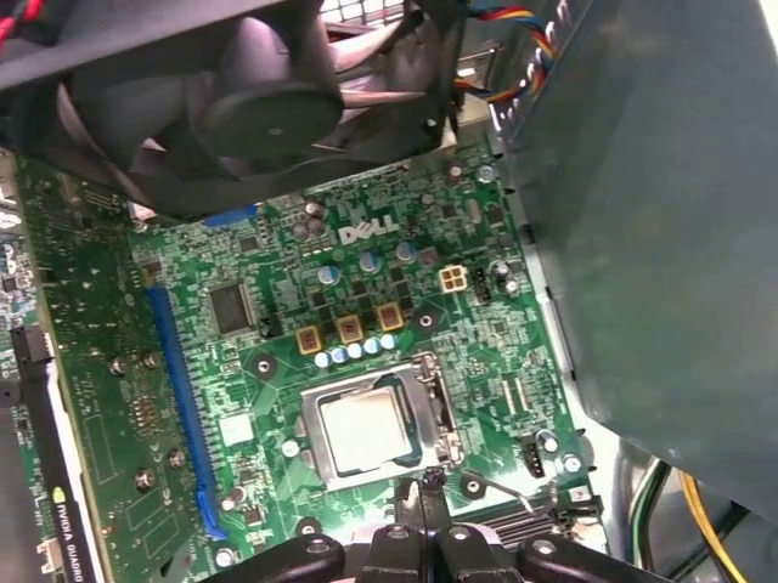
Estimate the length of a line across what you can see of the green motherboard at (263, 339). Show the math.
Actual span ≈ 17.9 cm
Opposite edges: (60, 379), (531, 287)
Apparent span = √((531 − 60)² + (379 − 287)²) = 480 px
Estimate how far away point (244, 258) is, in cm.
21.8
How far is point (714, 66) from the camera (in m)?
0.086
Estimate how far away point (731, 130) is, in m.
0.086
